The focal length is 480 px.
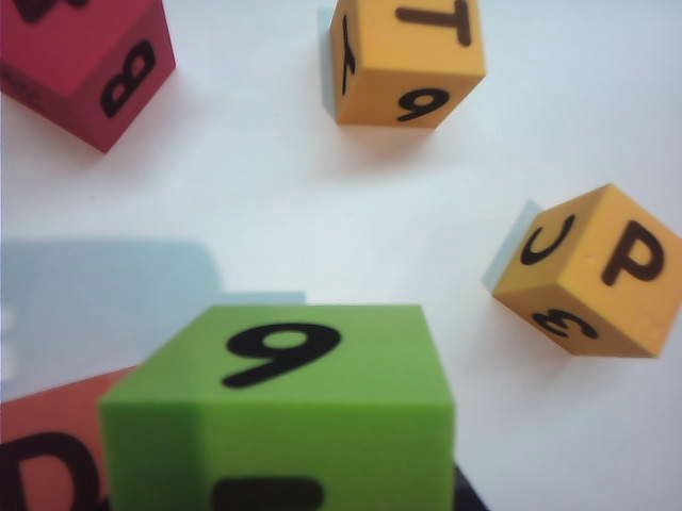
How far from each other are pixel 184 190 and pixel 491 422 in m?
0.17

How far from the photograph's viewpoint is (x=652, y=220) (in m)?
0.20

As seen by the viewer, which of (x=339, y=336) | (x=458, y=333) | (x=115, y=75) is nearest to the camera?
(x=339, y=336)

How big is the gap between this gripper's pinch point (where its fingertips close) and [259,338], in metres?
0.02

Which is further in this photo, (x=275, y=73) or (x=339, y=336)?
(x=275, y=73)

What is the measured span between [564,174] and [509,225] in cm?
4.4

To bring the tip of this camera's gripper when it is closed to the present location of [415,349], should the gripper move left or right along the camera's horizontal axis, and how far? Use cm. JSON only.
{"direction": "right", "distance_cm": 2.1}

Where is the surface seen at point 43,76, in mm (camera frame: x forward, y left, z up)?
(153, 97, 57)

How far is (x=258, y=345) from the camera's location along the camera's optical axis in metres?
0.09

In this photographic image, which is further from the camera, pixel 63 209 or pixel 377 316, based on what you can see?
pixel 63 209

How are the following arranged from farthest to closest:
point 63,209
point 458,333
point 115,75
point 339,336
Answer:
point 458,333, point 63,209, point 115,75, point 339,336

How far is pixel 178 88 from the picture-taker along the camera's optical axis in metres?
0.21

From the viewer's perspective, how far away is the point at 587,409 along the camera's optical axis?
0.23 m

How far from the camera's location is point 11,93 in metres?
0.19

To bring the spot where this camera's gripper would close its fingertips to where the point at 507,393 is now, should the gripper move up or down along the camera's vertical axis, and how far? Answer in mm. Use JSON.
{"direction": "down", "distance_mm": 24}

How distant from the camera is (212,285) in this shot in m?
0.20

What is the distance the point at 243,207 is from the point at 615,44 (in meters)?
0.23

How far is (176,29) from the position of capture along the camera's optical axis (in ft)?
0.71

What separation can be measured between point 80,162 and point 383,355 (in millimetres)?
171

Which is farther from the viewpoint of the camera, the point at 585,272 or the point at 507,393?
the point at 507,393

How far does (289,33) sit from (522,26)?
0.415 ft

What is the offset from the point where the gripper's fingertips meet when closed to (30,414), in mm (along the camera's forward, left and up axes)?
(39, 79, -6)

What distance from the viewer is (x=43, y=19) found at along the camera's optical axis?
156 mm

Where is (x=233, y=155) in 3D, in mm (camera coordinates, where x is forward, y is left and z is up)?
(212, 51, 44)

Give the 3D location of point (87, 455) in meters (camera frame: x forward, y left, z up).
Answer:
(0.135, 0.073, -0.055)

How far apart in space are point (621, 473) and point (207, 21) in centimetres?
28.3

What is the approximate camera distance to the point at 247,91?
0.720 feet
